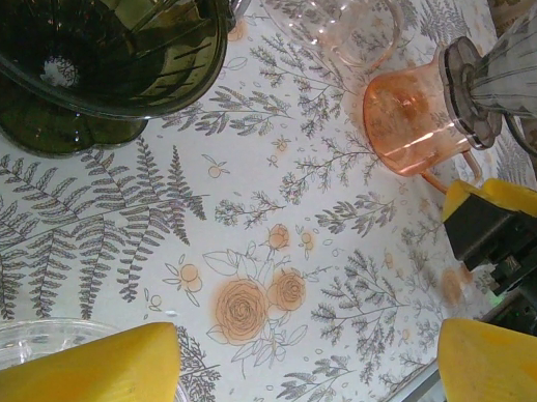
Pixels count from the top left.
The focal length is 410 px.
If someone looks at a mirrored copy of this photo, which side, right or left, should they search for the green dripper seen at column 80, row 35? Return JSON. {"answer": "right"}
If the image is split into two equal columns numbered 0 and 1 from the left, which holds the grey dripper seen at column 520, row 68, column 1 or column 0? Return JSON. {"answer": "column 1"}
In the camera's view, which way would the green dripper seen at column 80, row 35 need to slide to line up with the grey dripper seen at column 520, row 68: right or left? Return JSON. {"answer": "right"}
